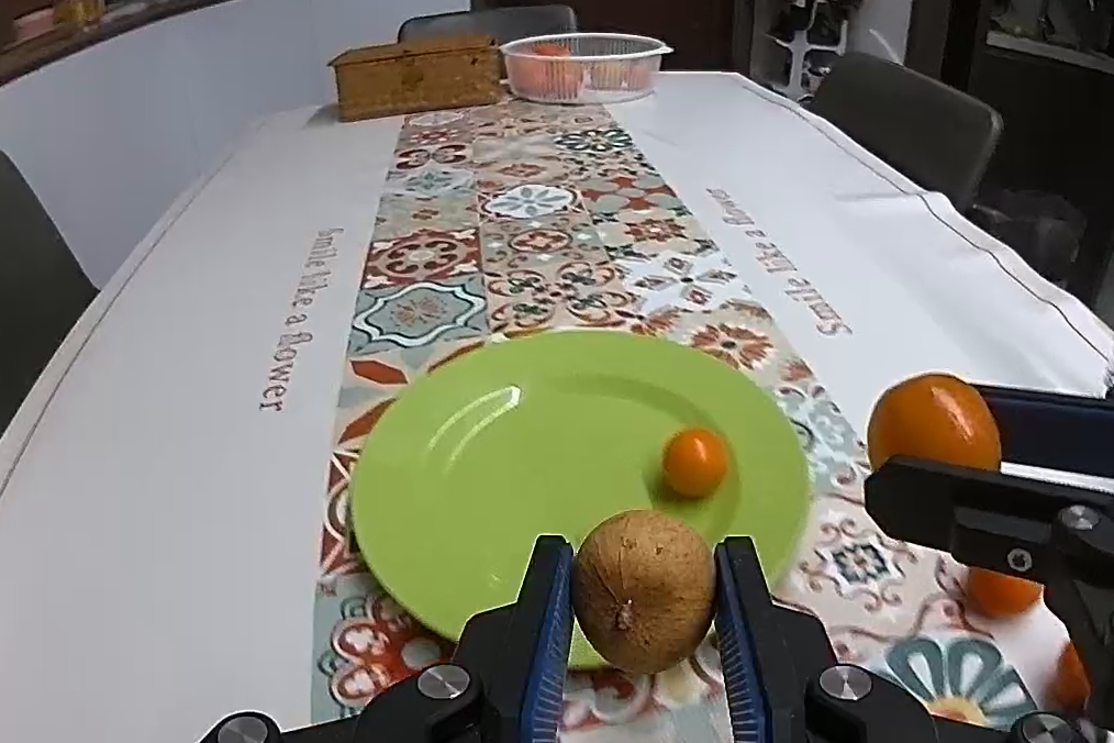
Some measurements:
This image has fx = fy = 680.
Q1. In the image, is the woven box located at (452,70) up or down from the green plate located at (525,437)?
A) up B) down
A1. A

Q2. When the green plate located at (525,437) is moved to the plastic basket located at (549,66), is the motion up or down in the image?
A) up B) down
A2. A

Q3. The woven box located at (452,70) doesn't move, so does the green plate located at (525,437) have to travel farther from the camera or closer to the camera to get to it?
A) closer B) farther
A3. B

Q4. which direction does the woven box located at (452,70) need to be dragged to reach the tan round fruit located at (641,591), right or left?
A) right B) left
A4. A

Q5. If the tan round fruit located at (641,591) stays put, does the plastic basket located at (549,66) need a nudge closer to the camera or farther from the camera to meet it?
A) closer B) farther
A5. A

